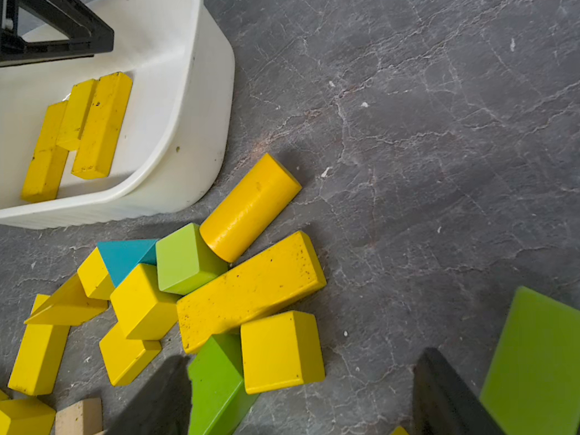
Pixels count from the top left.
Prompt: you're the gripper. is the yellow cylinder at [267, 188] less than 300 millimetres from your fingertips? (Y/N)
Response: Y

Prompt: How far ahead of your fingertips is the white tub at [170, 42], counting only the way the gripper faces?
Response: 27.5 centimetres along the approach axis.

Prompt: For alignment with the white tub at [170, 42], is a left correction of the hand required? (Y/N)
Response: Y

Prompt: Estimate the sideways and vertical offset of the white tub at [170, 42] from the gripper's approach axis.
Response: The gripper should go 11.3 centimetres left and 3.7 centimetres up.

